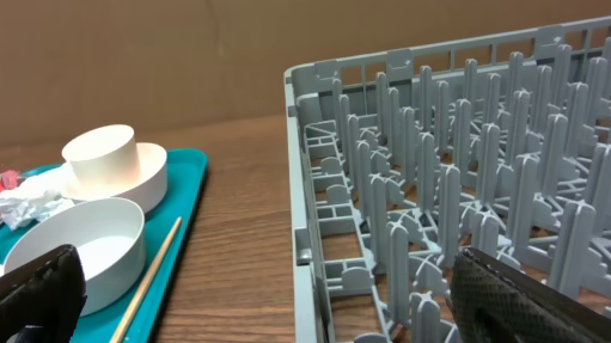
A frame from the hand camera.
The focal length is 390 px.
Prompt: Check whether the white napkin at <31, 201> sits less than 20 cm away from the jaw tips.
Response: No.

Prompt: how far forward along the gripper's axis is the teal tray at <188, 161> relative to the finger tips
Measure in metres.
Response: 0.38 m.

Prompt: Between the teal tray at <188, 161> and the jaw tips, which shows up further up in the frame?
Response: The teal tray at <188, 161>.

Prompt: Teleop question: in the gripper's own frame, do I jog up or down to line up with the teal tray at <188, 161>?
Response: Down.

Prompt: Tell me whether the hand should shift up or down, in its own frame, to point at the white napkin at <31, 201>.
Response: Down.

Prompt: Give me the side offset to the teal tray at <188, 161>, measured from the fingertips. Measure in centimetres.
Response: 11 cm to the left.

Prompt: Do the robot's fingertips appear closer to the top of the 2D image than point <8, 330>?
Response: Yes.

